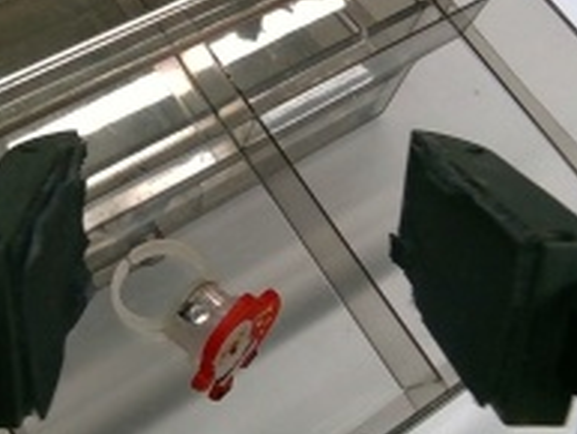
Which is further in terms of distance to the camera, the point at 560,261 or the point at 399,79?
the point at 399,79

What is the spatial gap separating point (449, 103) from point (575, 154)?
93 millimetres

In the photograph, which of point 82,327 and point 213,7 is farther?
point 82,327

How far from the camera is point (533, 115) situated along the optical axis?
0.177 metres

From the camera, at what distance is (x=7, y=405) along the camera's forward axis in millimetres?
76

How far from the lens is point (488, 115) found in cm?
26.1

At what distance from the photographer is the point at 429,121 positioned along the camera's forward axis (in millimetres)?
254

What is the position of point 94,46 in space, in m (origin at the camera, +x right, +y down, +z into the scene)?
(-0.037, -0.033, 0.119)

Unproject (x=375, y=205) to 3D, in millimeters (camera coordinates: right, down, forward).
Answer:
(30, -5, 236)

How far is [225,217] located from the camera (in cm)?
22.2

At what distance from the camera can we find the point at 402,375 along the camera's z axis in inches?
5.45

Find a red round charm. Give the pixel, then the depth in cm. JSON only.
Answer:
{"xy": [201, 324], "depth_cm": 10.8}

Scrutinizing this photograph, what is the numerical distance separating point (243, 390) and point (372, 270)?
2.34 inches

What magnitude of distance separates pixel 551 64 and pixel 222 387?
0.364 ft

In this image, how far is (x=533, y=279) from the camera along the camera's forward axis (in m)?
0.080

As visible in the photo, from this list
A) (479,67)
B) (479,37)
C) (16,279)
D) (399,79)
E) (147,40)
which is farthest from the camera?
(479,67)

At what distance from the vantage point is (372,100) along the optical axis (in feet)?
0.758

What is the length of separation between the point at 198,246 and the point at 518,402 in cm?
14.2
